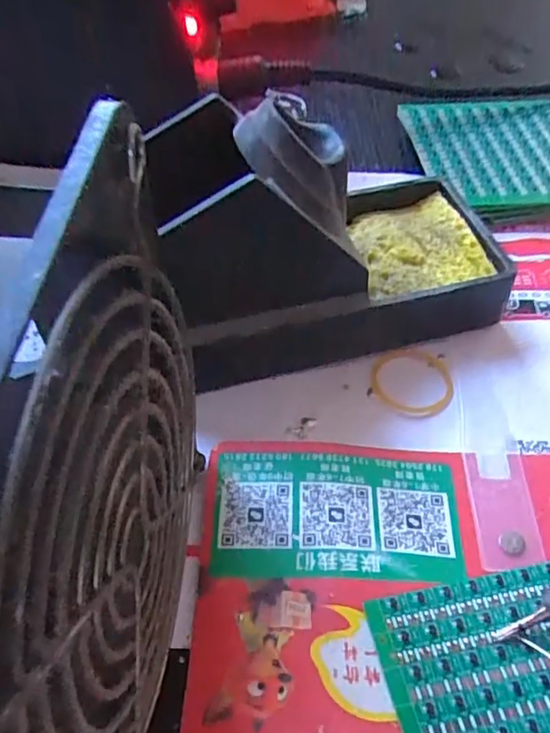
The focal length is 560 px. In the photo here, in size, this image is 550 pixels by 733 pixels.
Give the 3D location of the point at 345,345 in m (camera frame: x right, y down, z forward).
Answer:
(0.028, -0.005, 0.225)

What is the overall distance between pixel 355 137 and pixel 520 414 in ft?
0.73

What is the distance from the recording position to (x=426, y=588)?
160 mm

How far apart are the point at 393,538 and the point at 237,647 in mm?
60

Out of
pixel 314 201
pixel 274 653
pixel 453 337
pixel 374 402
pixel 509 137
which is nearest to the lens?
pixel 274 653

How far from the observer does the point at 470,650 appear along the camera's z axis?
0.15 metres

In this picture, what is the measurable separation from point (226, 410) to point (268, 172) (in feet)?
0.27

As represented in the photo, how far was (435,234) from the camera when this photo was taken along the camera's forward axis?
25.3cm

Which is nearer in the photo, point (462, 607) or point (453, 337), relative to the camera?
point (462, 607)

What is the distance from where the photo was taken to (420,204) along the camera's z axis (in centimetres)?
26.7

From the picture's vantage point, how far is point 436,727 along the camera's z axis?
0.13 metres

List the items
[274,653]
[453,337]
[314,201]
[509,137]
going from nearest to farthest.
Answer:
[274,653] → [314,201] → [453,337] → [509,137]

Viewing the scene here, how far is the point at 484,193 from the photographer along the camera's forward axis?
285mm

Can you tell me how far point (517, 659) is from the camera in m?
0.15

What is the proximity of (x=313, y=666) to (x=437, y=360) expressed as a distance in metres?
0.13

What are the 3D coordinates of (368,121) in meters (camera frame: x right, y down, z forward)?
(0.055, -0.137, 0.364)

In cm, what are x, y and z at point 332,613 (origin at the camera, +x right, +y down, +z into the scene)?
(1.8, 7.5, 15.5)

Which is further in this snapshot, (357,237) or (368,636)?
(357,237)

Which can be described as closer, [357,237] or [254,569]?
[254,569]

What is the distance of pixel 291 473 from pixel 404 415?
5.3cm

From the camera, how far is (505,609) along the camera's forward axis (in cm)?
15.5

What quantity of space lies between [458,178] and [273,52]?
19.3cm

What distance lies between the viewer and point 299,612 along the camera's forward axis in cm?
15.6
